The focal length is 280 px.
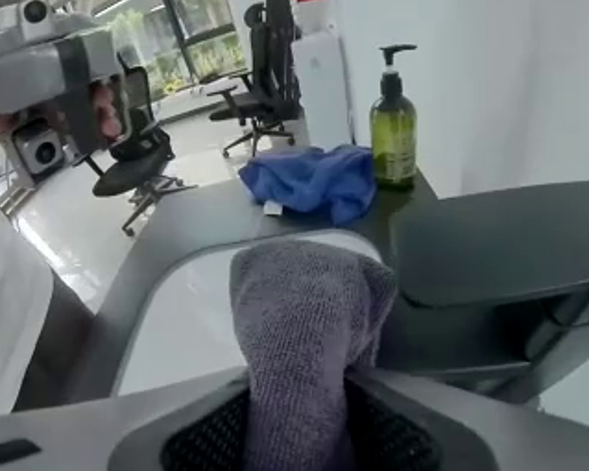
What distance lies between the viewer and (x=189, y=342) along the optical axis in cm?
29.7

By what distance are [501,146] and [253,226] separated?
1.192 feet

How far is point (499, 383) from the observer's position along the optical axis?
0.099 meters

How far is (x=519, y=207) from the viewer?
7.1cm

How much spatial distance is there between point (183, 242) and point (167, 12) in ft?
14.697

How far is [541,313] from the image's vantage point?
0.238 feet

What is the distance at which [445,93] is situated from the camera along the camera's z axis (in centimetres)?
42.9

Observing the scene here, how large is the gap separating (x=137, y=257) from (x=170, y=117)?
4.227m

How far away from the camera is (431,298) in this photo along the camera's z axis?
0.063 metres

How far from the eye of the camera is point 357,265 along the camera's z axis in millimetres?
110

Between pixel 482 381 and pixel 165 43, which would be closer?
pixel 482 381

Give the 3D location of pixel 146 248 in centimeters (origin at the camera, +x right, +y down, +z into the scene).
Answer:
(-23.9, 2.1, 42.4)

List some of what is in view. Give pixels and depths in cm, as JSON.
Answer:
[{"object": "faucet", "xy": [540, 244], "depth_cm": 6.0}, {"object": "pump bottle", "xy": [392, 133], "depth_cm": 32.2}, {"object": "blue rag", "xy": [309, 181], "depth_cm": 37.0}, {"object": "cloth", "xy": [300, 366], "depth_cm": 8.4}]

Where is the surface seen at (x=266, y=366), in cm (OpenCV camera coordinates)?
(-0.9, 4.2, 8.5)

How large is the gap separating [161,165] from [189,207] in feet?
4.940

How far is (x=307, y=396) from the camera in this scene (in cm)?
8.0

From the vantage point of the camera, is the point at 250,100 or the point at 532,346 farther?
the point at 250,100
